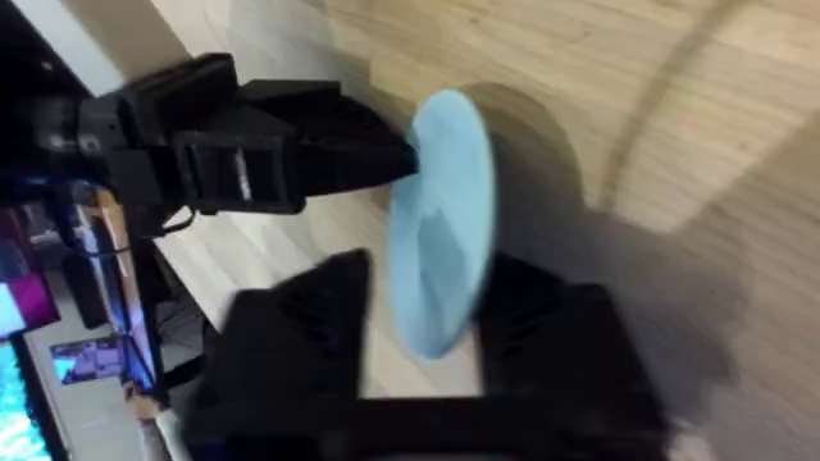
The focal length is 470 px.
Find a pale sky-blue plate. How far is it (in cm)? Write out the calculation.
Position in the image: (442, 199)
Edges: (442, 91), (442, 356)
Apparent size = 356 − 91 = 265 px
Real size ≈ 11.0 cm
Depth = focal length × real size ÷ apparent size = 470 × 11.0 ÷ 265 = 19.5 cm
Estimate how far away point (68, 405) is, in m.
2.157
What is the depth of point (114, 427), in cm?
215.0
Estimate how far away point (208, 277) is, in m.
0.582
